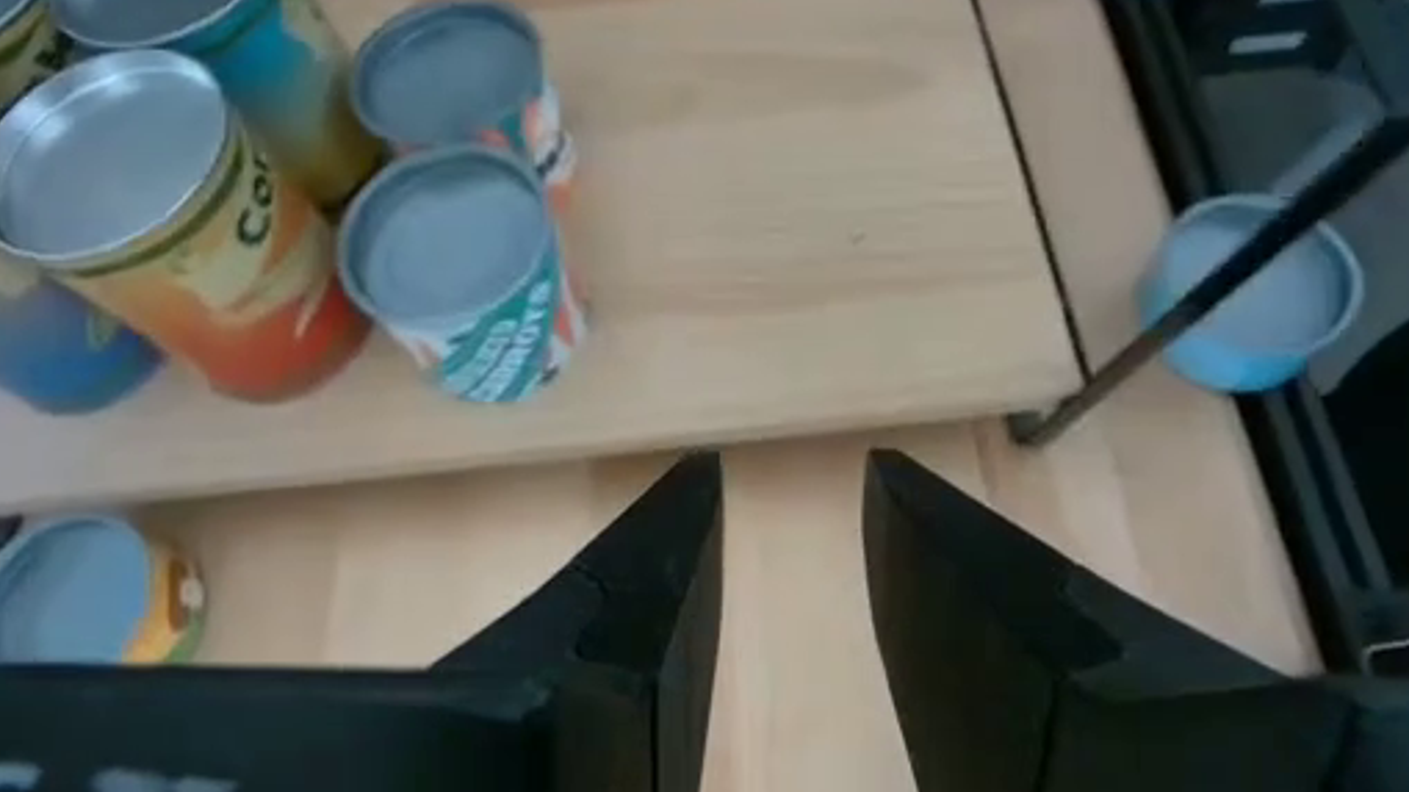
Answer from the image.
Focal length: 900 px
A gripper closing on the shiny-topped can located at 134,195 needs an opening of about 6.1 centimeters.
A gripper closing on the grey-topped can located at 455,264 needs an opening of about 8.1 centimeters.
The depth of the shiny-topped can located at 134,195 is 23.0 centimeters.
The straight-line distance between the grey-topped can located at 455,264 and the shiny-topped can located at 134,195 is 8.3 centimeters.
